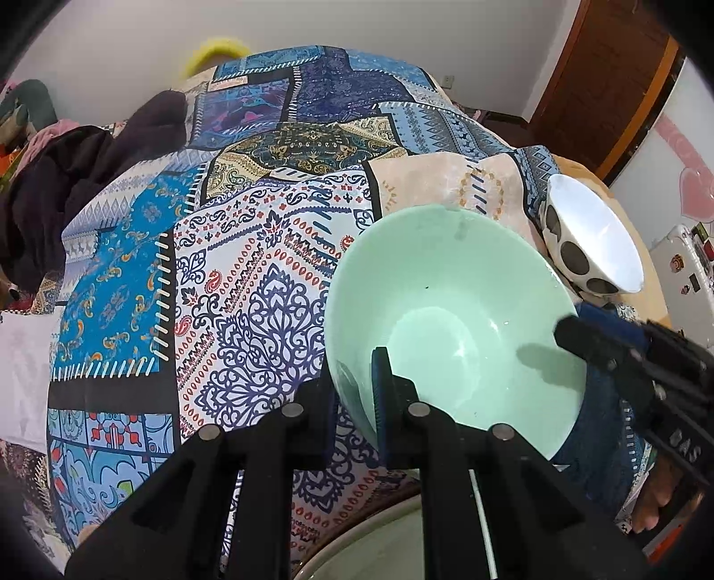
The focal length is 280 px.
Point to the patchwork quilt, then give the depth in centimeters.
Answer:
(223,290), 16.1 centimeters

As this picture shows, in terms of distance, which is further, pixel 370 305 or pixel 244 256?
pixel 244 256

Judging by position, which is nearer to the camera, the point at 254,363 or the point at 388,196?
the point at 254,363

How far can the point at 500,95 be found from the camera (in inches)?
52.07

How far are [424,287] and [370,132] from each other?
0.274m

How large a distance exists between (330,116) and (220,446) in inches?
15.86

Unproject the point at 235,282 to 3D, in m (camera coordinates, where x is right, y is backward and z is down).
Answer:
(-0.076, -0.160, -0.004)

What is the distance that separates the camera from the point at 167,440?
0.118 m

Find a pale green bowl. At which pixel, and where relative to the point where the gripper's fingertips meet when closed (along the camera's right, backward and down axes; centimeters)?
(451, 312), offset (5.0, -1.0, -2.2)

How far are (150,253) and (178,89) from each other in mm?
505

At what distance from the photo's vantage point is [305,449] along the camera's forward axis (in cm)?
6.3

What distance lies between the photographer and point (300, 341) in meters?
0.143

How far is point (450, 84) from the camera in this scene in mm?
1205

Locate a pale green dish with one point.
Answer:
(379, 558)

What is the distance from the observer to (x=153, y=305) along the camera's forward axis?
157 millimetres

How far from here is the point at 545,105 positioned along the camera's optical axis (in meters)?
1.255

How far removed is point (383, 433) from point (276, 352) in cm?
8.9

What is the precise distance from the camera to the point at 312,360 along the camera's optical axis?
138 millimetres

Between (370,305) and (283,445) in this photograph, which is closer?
(283,445)

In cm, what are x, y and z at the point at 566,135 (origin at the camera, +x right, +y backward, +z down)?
(139.2, -121.1, -102.1)
